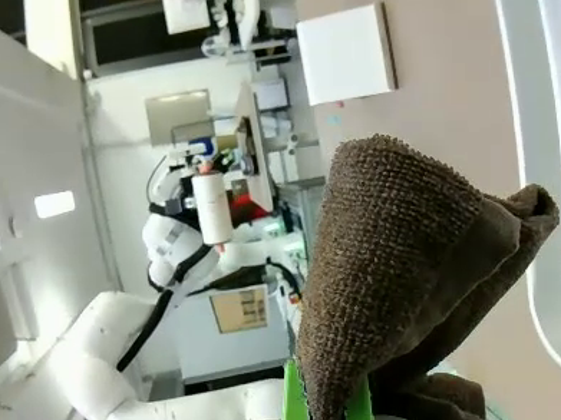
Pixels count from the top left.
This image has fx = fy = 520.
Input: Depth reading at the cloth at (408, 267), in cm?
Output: 12
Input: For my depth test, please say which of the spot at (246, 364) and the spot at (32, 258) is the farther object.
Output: spot at (246, 364)
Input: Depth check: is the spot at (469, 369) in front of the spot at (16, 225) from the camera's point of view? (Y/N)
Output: Y
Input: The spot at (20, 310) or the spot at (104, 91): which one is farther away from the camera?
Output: spot at (104, 91)
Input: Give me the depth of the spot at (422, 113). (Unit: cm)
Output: 54
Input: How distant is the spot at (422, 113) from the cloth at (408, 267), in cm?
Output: 45
